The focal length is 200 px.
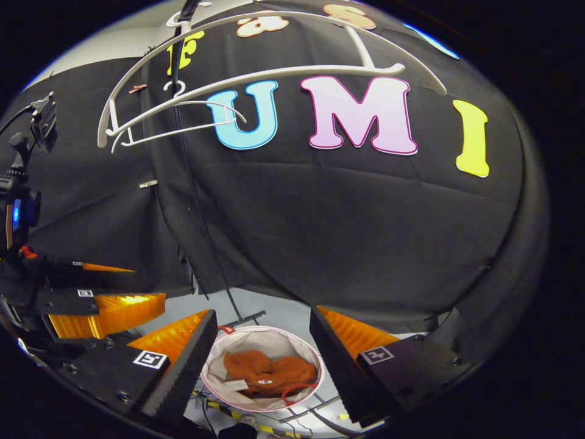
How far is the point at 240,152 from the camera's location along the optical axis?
0.680 meters

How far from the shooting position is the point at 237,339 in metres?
0.507

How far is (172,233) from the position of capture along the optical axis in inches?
38.68

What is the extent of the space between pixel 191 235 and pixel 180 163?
480 mm

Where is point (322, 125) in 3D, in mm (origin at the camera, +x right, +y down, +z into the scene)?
(103, -327, 539)

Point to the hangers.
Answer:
(258, 73)

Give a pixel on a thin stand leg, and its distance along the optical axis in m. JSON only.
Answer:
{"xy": [243, 319], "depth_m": 0.829}

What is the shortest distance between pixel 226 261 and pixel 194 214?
1.183 ft

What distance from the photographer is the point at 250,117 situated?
594 mm

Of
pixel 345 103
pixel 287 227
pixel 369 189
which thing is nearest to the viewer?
pixel 345 103

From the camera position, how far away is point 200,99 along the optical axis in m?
0.593

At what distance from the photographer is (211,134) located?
68.0 cm

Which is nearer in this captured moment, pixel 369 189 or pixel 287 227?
pixel 369 189

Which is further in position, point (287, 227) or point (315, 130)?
point (287, 227)

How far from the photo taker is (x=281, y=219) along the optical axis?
0.759 meters

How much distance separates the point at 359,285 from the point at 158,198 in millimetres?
1136

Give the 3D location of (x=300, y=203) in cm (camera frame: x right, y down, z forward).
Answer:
(2.8, -6.5, 69.7)

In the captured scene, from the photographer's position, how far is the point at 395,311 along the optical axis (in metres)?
0.746

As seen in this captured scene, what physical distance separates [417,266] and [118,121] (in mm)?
1567

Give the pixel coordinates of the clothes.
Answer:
[267,371]
